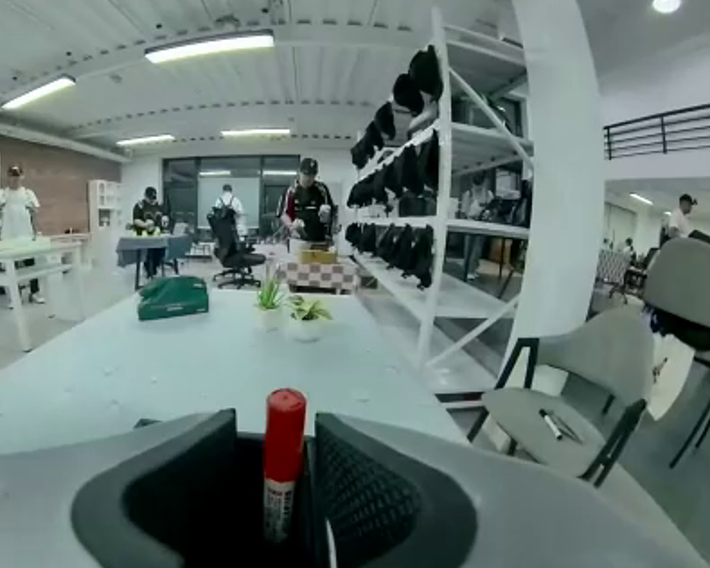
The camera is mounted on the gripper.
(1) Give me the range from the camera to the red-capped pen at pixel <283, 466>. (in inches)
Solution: 4.1 inches
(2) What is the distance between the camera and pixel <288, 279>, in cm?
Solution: 204.0 centimeters
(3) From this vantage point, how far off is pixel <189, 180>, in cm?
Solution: 402.6 centimeters
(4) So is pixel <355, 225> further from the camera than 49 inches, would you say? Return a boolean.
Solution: True
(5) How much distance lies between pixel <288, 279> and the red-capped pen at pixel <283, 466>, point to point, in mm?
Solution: 1998 millimeters
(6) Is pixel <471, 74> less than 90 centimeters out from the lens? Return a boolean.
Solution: False
